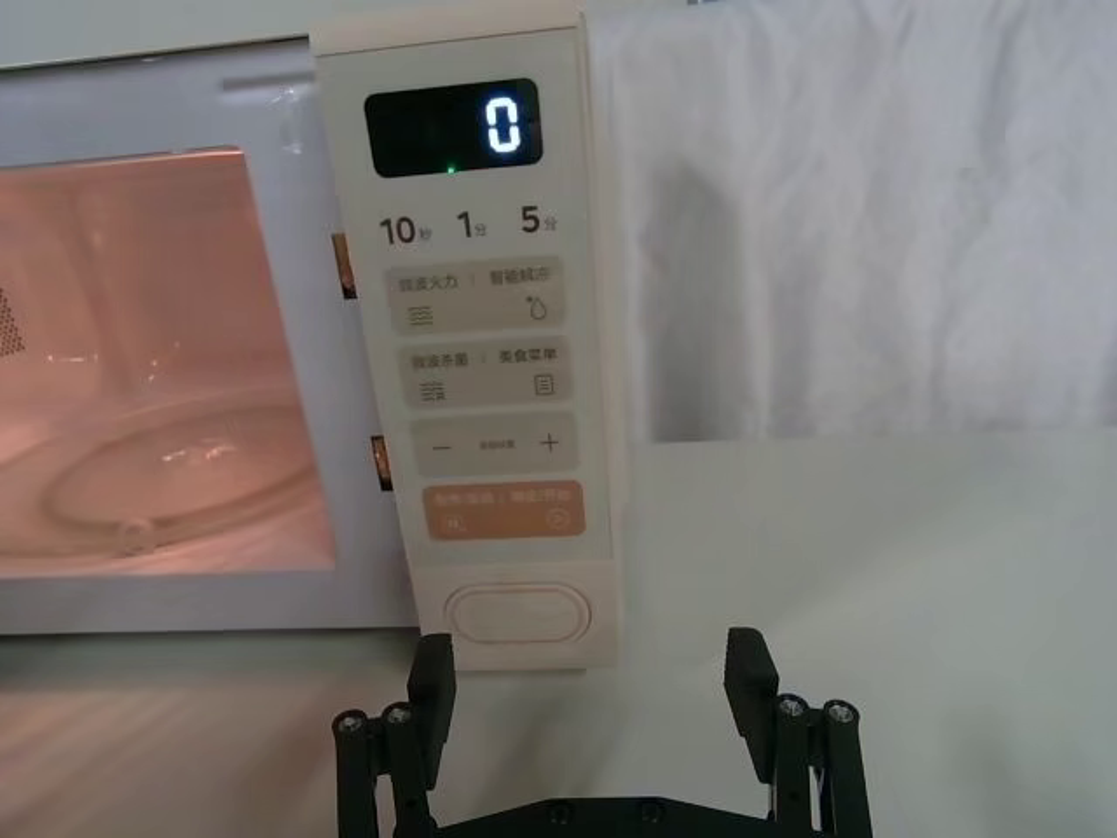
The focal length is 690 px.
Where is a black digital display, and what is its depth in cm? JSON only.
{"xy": [463, 126], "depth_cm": 20.5}
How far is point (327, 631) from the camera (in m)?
0.332
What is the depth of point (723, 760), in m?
0.250
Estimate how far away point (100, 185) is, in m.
0.507
